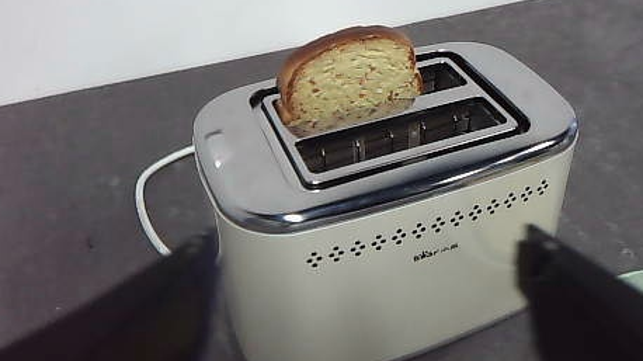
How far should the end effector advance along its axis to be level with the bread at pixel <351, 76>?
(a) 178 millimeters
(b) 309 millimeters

(b)

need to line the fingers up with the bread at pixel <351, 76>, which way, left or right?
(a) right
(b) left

(b)

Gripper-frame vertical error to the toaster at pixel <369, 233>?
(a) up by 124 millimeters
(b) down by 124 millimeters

(b)

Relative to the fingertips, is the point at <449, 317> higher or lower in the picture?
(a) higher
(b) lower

(b)

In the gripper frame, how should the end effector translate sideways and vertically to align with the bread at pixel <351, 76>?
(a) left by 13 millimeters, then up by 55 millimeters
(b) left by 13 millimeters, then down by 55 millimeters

(b)

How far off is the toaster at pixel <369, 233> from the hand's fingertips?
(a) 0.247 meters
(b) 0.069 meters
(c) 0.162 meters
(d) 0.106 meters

(a)

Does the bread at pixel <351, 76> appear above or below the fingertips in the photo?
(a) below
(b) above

(b)

